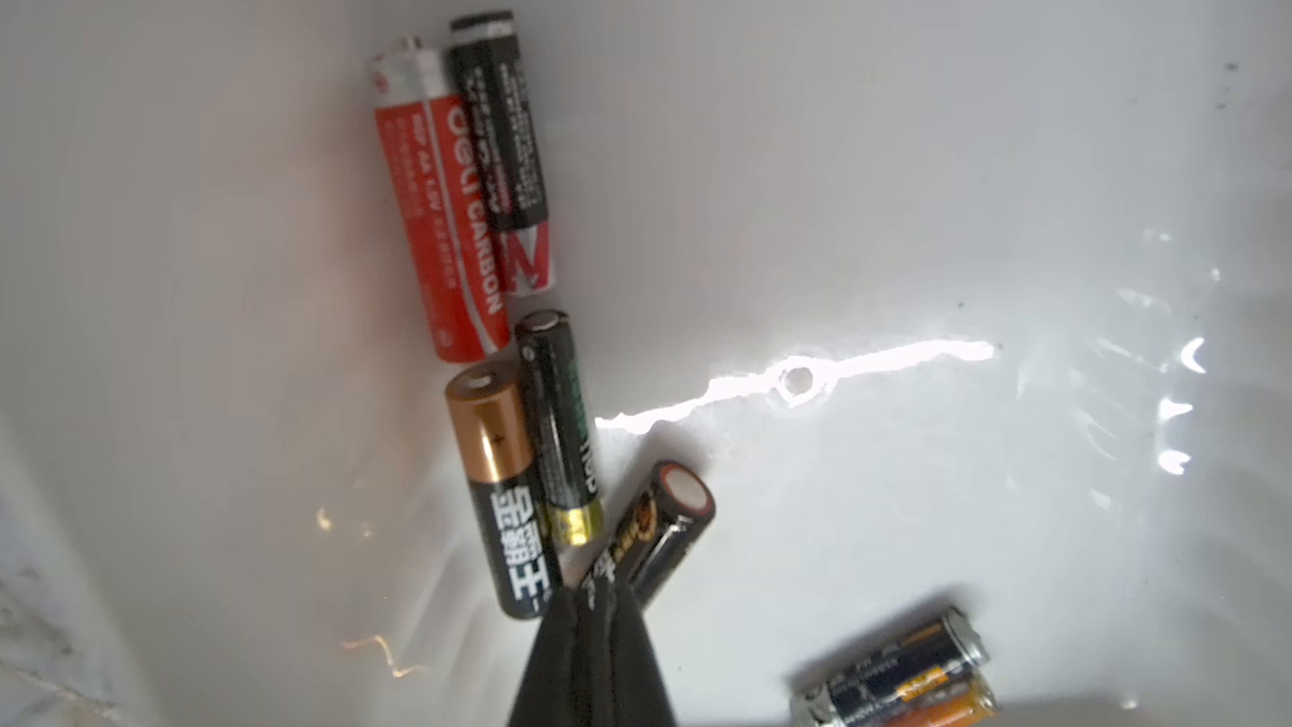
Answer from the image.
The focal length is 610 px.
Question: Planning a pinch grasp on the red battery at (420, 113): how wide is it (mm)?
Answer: 14 millimeters

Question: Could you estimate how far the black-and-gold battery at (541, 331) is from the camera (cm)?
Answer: 10.6 centimeters

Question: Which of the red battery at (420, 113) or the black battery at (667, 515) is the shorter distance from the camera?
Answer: the red battery

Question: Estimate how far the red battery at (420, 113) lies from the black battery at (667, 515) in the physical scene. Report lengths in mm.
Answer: 82 millimeters

